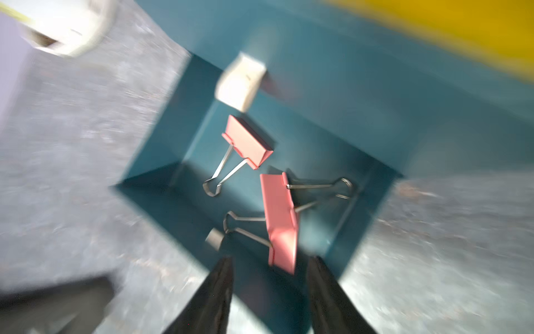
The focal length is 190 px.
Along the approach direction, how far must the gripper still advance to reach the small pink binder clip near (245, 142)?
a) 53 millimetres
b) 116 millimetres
b)
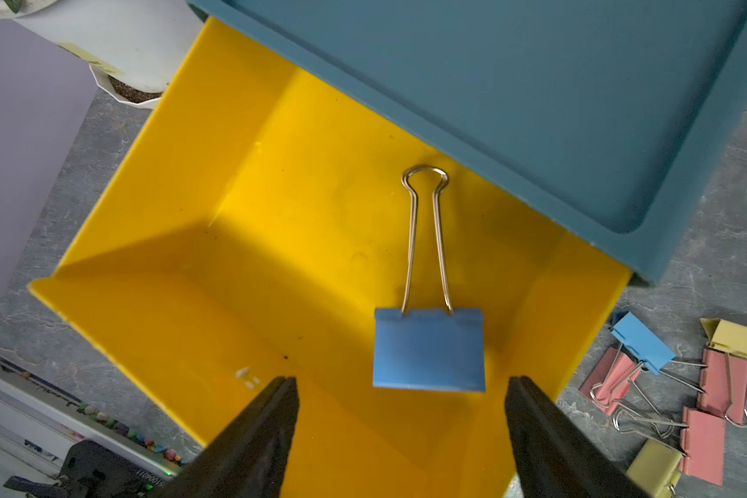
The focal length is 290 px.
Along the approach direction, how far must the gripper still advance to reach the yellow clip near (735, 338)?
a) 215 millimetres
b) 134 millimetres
b)
